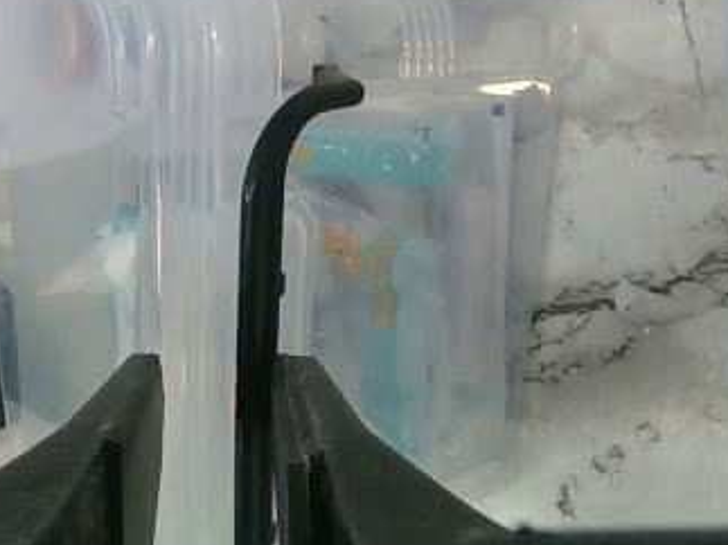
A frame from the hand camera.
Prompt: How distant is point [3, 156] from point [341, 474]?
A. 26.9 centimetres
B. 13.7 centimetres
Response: B

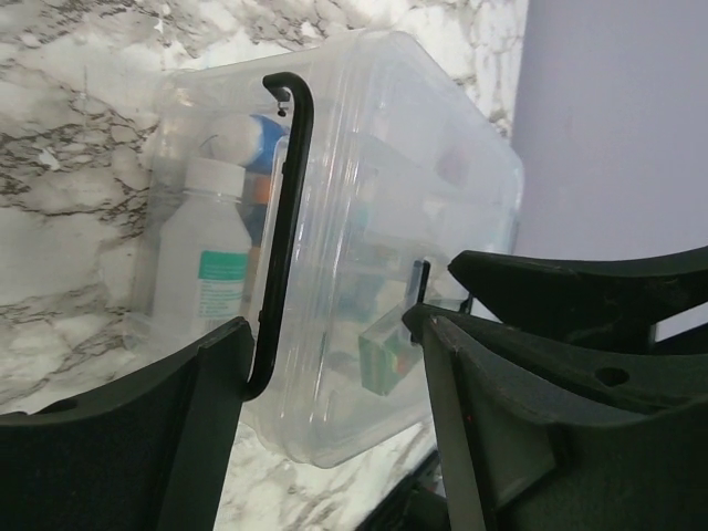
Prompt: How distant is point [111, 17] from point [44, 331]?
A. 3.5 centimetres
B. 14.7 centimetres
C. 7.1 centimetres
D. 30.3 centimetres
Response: B

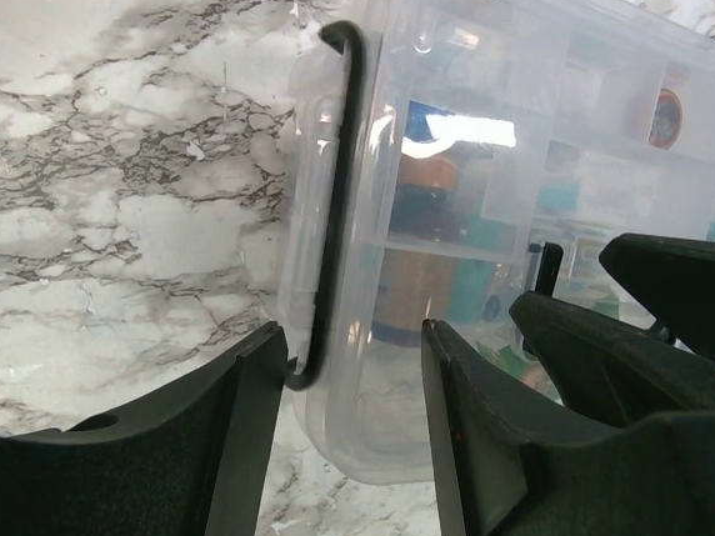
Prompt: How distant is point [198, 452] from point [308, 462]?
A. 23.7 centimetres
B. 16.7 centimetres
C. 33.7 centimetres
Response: A

